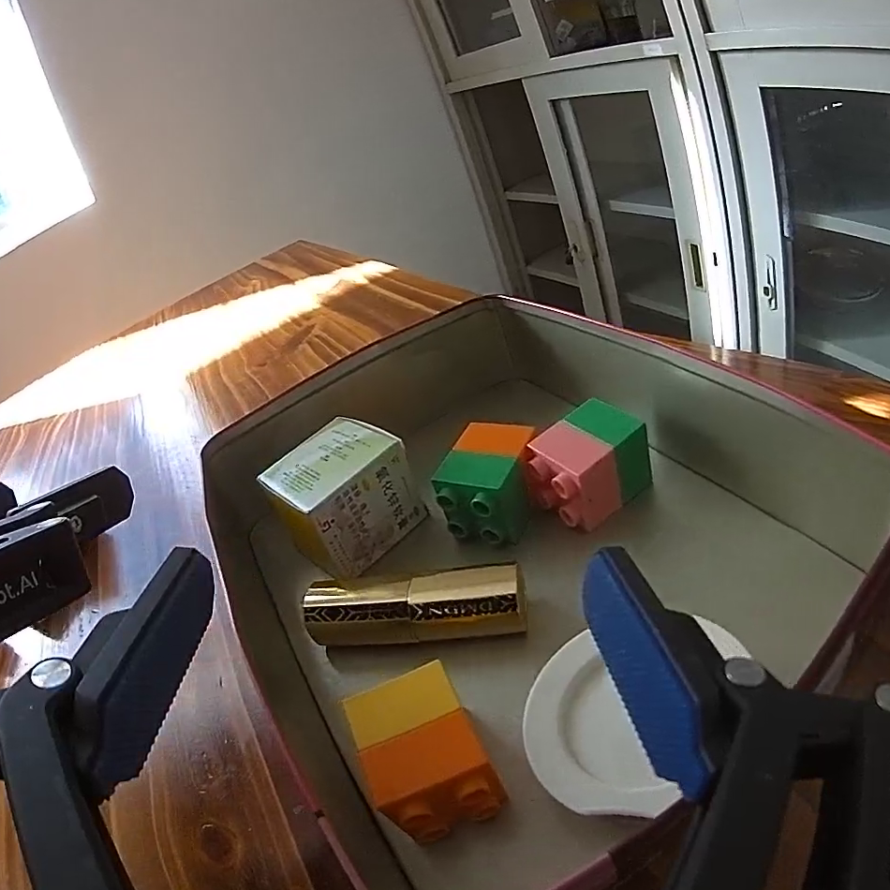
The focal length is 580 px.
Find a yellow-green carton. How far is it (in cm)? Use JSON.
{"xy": [343, 494], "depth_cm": 21.8}
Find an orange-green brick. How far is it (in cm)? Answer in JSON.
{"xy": [483, 480], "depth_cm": 21.3}
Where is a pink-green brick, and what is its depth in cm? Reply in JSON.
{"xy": [591, 461], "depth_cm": 20.0}
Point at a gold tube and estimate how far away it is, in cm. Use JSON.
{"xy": [418, 601], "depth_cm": 18.5}
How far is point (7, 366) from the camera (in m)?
1.206
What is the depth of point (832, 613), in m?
0.138
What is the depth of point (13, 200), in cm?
115.0
